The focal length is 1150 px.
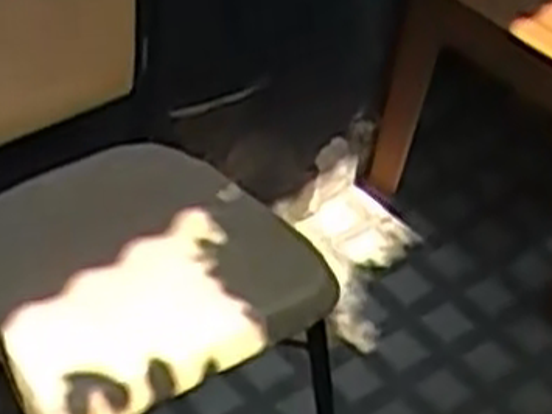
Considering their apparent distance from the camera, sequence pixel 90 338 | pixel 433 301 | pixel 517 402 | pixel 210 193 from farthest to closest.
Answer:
pixel 433 301
pixel 517 402
pixel 210 193
pixel 90 338

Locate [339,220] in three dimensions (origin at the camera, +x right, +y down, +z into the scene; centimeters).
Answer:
(10.2, 2.1, 182.8)

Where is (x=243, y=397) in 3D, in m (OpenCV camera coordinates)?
(-0.046, 0.269, 1.619)

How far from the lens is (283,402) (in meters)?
1.636

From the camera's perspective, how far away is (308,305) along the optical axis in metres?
1.211

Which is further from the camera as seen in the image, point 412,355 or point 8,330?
point 412,355

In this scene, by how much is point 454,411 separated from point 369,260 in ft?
0.948

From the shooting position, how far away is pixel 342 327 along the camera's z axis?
5.721 feet

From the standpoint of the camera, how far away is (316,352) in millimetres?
1431

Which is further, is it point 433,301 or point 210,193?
point 433,301

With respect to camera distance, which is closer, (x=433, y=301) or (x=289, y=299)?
(x=289, y=299)

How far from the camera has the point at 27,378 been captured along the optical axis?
3.777ft

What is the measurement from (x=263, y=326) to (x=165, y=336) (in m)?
0.113

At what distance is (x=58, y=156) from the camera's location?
1.273 meters

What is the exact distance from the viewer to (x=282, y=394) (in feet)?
5.407

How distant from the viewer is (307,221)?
1.851 metres

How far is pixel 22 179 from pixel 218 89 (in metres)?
0.325

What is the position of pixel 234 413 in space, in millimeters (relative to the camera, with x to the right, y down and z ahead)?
(-59, 291, 1617)

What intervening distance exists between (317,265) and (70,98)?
0.326 m

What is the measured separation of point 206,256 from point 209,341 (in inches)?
4.58

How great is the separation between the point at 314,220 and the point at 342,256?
77 millimetres

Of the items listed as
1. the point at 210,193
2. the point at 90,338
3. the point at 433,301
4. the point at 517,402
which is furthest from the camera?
the point at 433,301

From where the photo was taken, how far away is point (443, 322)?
5.839ft
